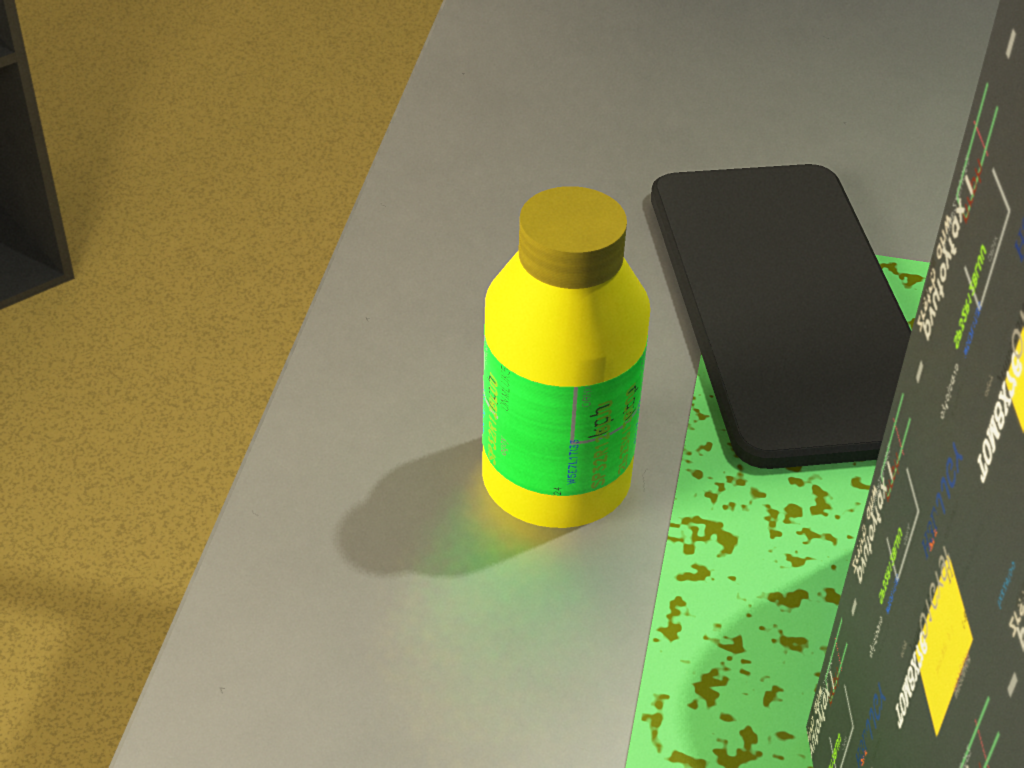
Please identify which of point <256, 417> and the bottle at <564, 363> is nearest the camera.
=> the bottle at <564, 363>
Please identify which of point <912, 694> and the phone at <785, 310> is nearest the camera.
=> point <912, 694>
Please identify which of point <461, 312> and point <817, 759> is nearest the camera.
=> point <817, 759>
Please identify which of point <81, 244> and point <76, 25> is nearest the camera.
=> point <81, 244>
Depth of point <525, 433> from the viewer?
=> 47.3 centimeters
